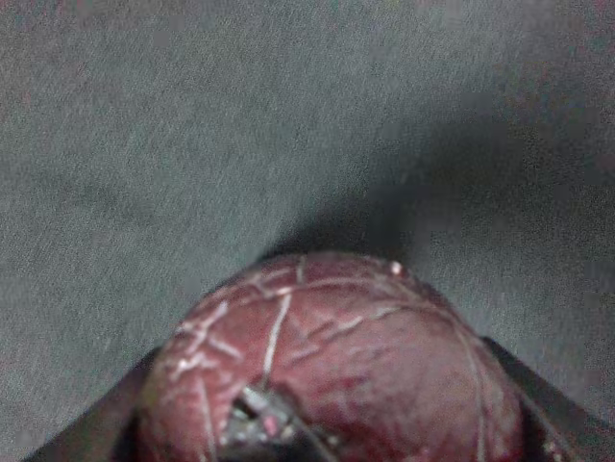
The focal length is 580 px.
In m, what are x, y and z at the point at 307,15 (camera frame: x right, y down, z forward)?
(-0.002, -0.096, 0.258)

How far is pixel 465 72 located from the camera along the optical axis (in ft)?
0.853

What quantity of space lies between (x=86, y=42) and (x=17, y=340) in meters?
0.132

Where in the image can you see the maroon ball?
(337, 365)

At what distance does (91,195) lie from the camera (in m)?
0.255

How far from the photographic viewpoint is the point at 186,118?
0.257 meters

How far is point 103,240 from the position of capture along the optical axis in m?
0.256

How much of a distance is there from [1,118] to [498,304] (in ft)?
0.761

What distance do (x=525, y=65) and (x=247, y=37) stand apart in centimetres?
12.4

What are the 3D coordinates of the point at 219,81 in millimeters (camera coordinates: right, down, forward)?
(-41, -67, 257)

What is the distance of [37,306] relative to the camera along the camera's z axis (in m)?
0.255

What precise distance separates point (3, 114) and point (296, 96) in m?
0.127

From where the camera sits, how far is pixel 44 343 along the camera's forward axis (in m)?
0.255

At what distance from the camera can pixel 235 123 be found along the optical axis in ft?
0.845

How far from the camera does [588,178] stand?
263 mm
